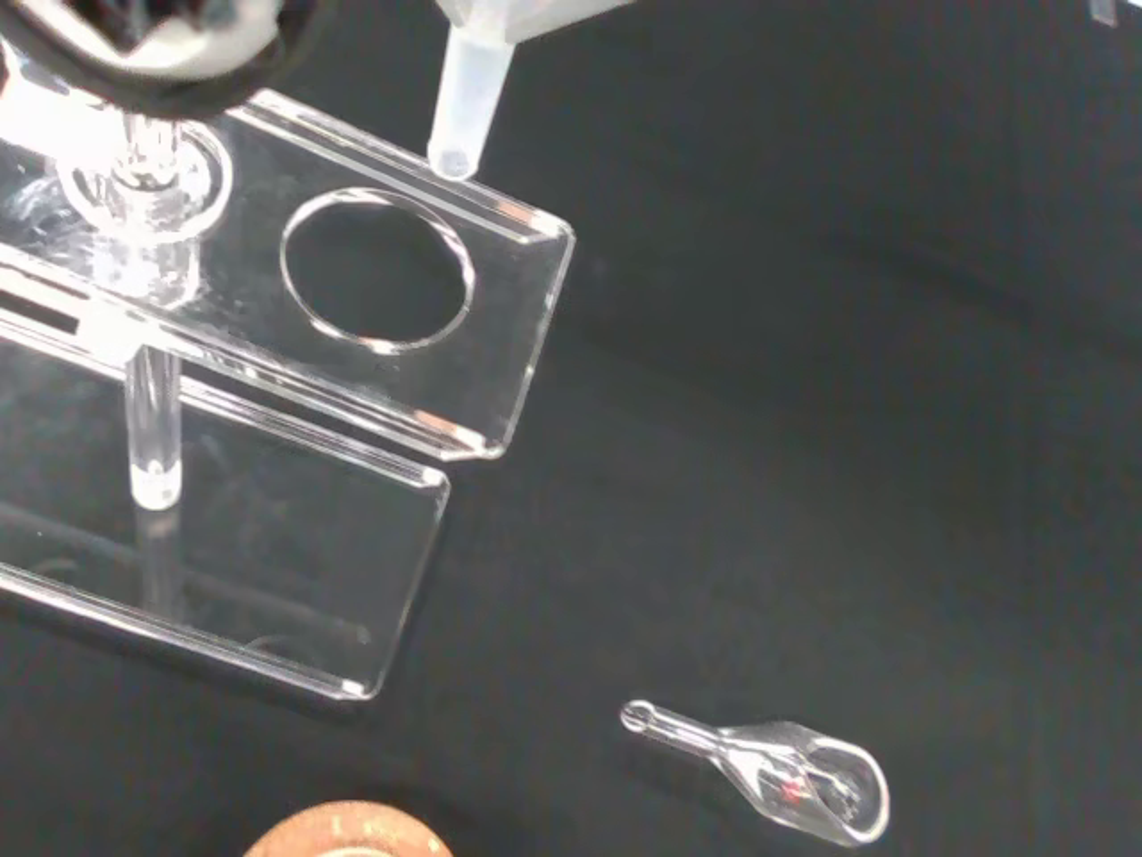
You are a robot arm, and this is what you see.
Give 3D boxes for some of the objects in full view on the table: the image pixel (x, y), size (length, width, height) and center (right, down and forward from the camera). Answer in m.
1. clear glass scoop: [809, 781]; [0.108, 0.032, 0.017]; [0.072, 0.128, 0.419] m

